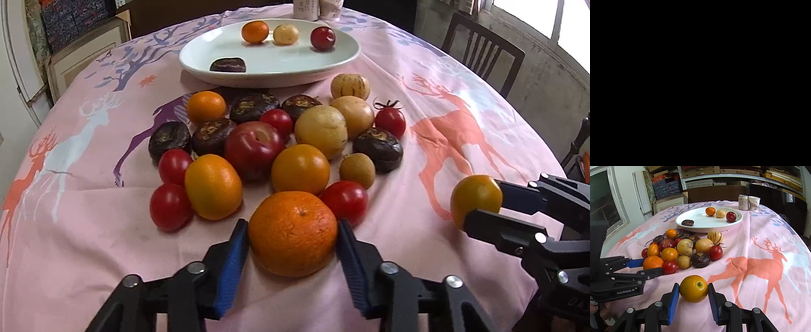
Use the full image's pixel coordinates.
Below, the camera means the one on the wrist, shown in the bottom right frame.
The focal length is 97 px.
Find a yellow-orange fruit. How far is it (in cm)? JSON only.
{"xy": [693, 291], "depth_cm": 10.5}
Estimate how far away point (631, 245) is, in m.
0.335
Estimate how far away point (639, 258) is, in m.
0.267
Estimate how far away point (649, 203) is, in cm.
136.0
